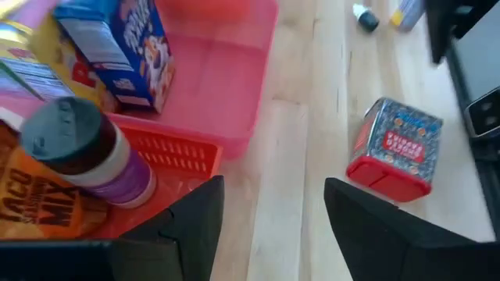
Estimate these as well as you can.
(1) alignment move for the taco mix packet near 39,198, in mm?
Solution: left 160 millimetres / down 42 millimetres
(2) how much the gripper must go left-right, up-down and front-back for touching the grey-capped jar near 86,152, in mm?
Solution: left 105 millimetres / up 1 millimetre / forward 36 millimetres
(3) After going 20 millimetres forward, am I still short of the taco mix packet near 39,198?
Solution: yep
